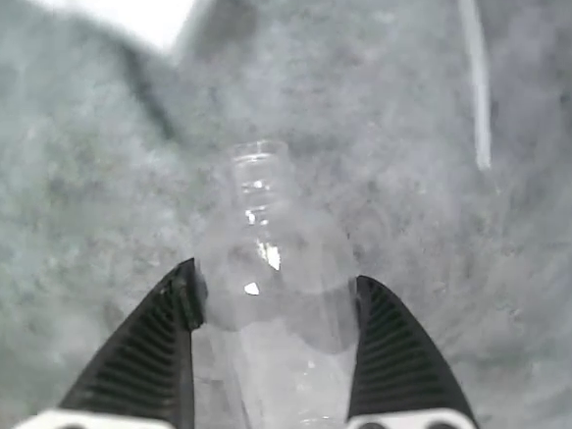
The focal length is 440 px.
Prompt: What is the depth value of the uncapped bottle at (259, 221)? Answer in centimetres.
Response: I'd say 12.6 centimetres.

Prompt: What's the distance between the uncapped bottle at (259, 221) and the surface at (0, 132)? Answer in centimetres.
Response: About 7.5 centimetres, straight-line.

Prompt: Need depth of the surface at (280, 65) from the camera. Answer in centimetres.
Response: About 12.0 centimetres.

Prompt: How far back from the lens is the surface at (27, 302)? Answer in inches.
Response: The depth is 5.8 inches.

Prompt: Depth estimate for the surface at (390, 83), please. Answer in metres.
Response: It's roughly 0.122 metres from the lens.

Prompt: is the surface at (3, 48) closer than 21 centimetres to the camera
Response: yes

